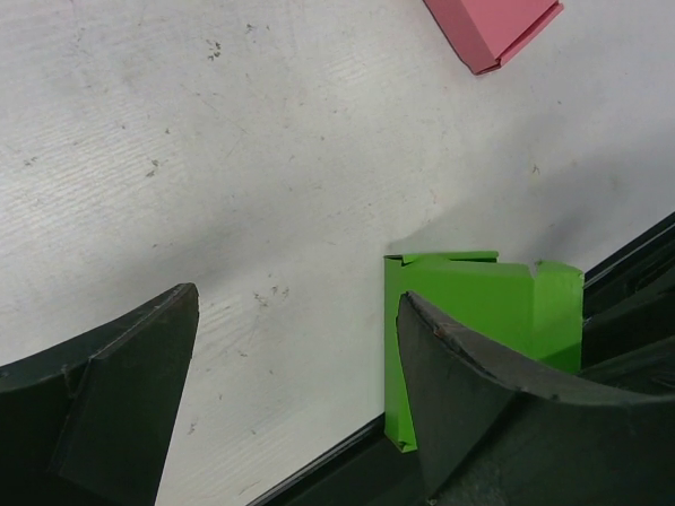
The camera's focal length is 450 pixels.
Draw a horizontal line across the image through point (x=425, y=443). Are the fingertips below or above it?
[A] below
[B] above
[B] above
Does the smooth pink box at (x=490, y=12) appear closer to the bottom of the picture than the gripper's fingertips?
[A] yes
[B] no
[B] no
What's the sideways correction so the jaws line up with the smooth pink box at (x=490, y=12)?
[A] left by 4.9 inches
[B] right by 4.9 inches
[B] right by 4.9 inches
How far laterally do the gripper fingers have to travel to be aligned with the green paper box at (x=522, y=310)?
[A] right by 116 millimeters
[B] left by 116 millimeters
[A] right by 116 millimeters
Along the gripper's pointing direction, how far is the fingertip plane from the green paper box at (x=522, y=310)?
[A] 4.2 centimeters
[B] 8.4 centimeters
[A] 4.2 centimeters
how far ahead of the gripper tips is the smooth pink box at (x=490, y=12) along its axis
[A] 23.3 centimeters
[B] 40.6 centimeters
[A] 23.3 centimeters
